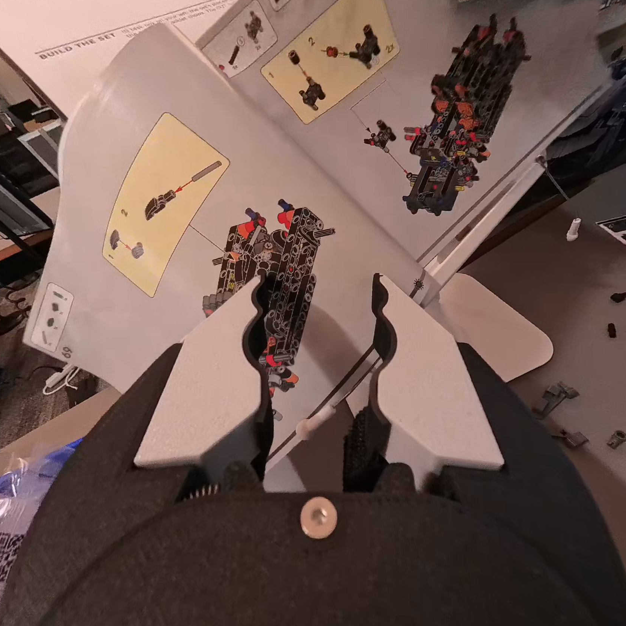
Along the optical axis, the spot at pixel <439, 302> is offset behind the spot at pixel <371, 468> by 115 millimeters.
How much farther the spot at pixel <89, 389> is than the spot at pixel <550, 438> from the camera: 1572 millimeters.
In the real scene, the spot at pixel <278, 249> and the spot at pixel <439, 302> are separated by 306 millimeters, point to point.
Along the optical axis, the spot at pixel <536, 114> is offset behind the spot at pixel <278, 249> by 70 millimeters.
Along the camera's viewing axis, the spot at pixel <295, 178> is 152 millimeters out.
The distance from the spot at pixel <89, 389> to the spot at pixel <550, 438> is 2031 millimeters.
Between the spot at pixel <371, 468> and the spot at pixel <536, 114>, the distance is 319 millimeters.
